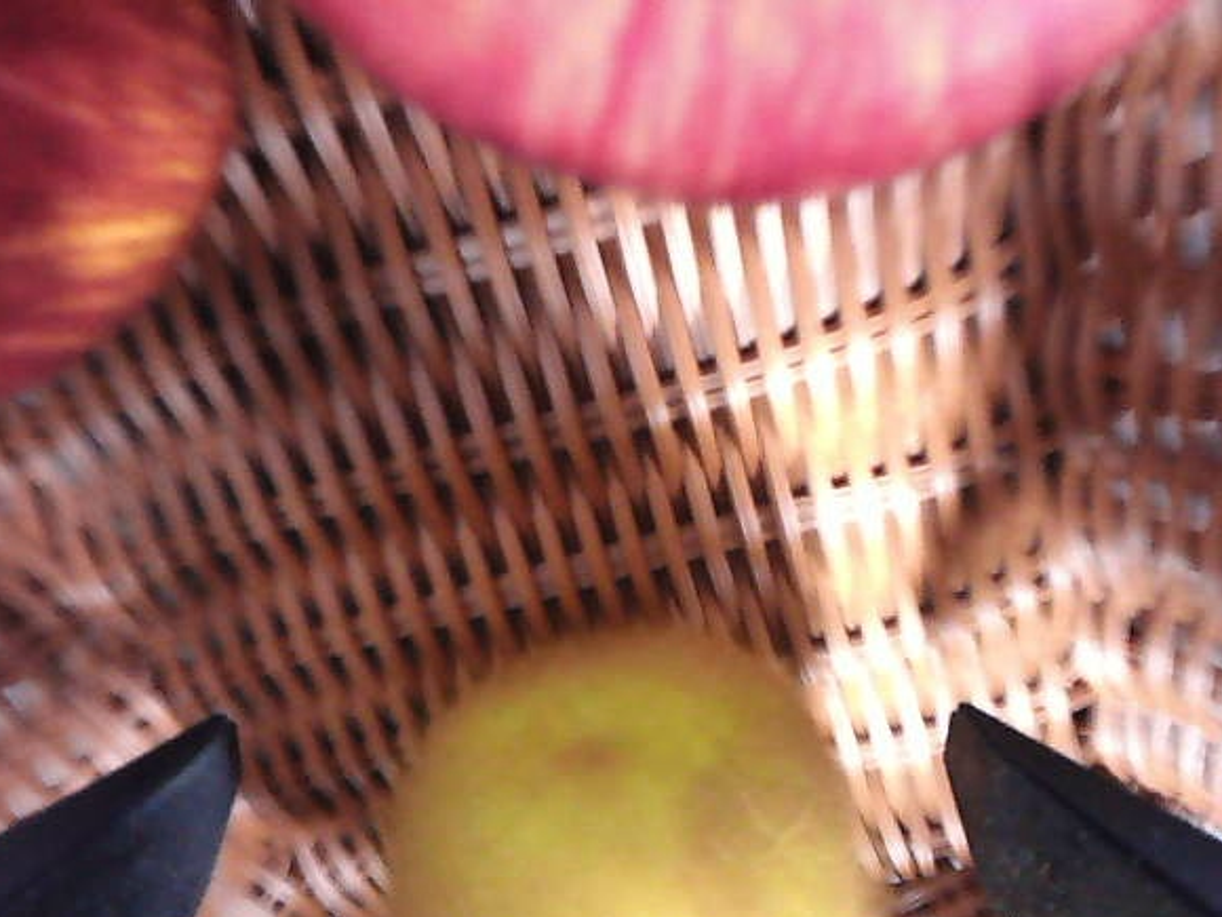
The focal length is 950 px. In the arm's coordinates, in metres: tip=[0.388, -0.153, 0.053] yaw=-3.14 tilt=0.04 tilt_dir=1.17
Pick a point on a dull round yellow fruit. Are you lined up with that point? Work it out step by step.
Dull round yellow fruit: at (635, 846)
Where the gripper would land: (605, 737)
Error right in the picture: about 0.003 m
Error up in the picture: about 0.008 m (measured in the arm's xy plane; from this camera angle, the point appears below the landing spot)
Picture right, in the arm's axes = (cos(yaw), sin(yaw)) = (cos(-3.14), sin(-3.14)) = (-1.000, -0.002)
Picture up, in the arm's axes = (-sin(yaw), cos(yaw)) = (0.002, -1.000)
Move = error right * picture right + error up * picture up = 0.003 * (-1.000, -0.002) + 0.008 * (0.002, -1.000) = (-0.003, -0.008) m
Goal = tip + move = (0.388, -0.153) + (-0.003, -0.008) = (0.385, -0.161) m
Distance to move = sqrt((-0.003)^2 + (-0.008)^2) = 0.009 m
Lined up (within 0.02 m)? 0.009 < 0.02, so yes
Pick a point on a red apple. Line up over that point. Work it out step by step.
Red apple: at (751, 72)
Where the gripper would land: (605, 737)
Error right in the picture: about 0.008 m
Error up in the picture: about 0.077 m
Picture right, in the arm's axes = (cos(yaw), sin(yaw)) = (cos(-3.14), sin(-3.14)) = (-1.000, -0.002)
Picture up, in the arm's axes = (-sin(yaw), cos(yaw)) = (0.002, -1.000)
Move = error right * picture right + error up * picture up = 0.008 * (-1.000, -0.002) + 0.077 * (0.002, -1.000) = (-0.008, -0.077) m
Goal = tip + move = (0.388, -0.153) + (-0.008, -0.077) = (0.380, -0.230) m
Distance to move = sqrt((-0.008)^2 + (-0.077)^2) = 0.077 m
Lined up already (within 0.02 m)? 0.077 >= 0.02, so no
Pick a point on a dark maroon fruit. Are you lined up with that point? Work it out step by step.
Dark maroon fruit: at (34, 178)
Where the gripper would land: (605, 737)
Error right in the picture: about -0.040 m
Error up in the picture: about 0.071 m
Picture right, in the arm's axes = (cos(yaw), sin(yaw)) = (cos(-3.14), sin(-3.14)) = (-1.000, -0.002)
Picture up, in the arm's axes = (-sin(yaw), cos(yaw)) = (0.002, -1.000)
Move = error right * picture right + error up * picture up = -0.040 * (-1.000, -0.002) + 0.071 * (0.002, -1.000) = (0.040, -0.071) m
Goal = tip + move = (0.388, -0.153) + (0.040, -0.071) = (0.428, -0.224) m
Distance to move = sqrt(0.040^2 + (-0.071)^2) = 0.081 m
Lined up (within 0.02 m)? 0.081 >= 0.02, so no
